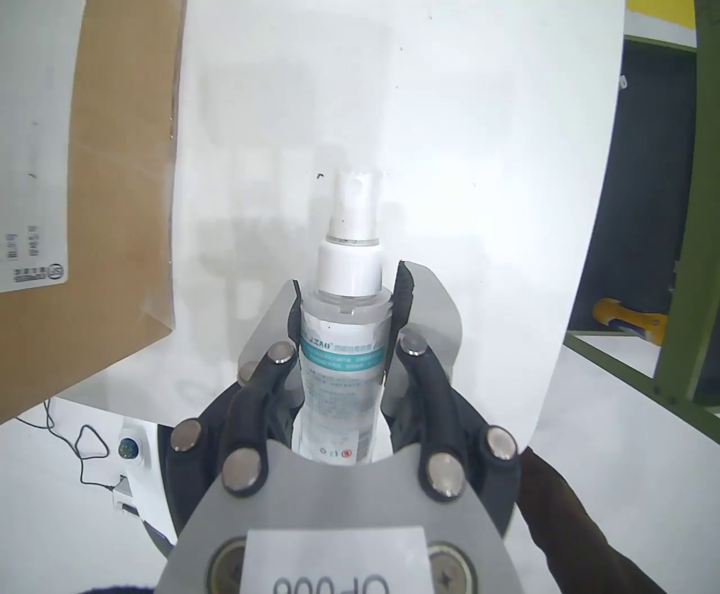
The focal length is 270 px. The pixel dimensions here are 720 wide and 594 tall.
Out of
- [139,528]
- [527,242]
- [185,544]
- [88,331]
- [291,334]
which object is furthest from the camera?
[139,528]

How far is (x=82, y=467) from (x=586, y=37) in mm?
1797

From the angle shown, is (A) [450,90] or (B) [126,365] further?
(B) [126,365]

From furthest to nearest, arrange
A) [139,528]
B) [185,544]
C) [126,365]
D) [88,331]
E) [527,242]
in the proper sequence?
[139,528], [126,365], [527,242], [88,331], [185,544]

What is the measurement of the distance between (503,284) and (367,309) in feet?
0.350

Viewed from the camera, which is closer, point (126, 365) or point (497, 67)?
point (497, 67)

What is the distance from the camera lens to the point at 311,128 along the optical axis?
0.157 m

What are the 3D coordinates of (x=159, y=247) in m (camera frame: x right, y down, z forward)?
(-0.122, -0.024, 0.172)

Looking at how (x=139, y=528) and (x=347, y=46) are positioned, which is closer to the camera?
(x=347, y=46)

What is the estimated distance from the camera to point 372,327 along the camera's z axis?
0.332 feet

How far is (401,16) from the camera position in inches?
5.45

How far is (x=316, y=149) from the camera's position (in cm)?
15.9

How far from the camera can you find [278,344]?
0.299 ft

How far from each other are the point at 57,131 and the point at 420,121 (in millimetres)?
169

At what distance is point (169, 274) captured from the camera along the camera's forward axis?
0.610 feet

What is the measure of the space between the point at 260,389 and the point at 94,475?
63.54 inches

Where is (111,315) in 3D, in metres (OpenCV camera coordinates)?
(-0.129, 0.017, 0.142)

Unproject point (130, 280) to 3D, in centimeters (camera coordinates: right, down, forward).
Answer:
(-12.6, -0.2, 15.3)

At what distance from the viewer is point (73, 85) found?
101 millimetres

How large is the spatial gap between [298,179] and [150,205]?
0.090 m

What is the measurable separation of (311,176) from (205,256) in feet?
0.297

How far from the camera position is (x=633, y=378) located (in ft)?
1.243

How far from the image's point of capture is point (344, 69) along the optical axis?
14.8 cm
